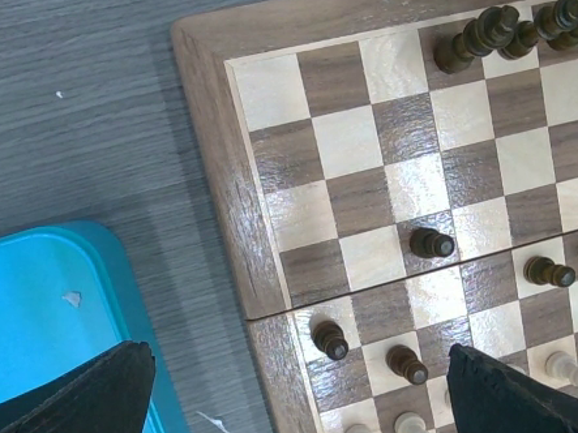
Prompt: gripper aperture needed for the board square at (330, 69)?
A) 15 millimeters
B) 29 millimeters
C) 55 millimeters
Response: B)

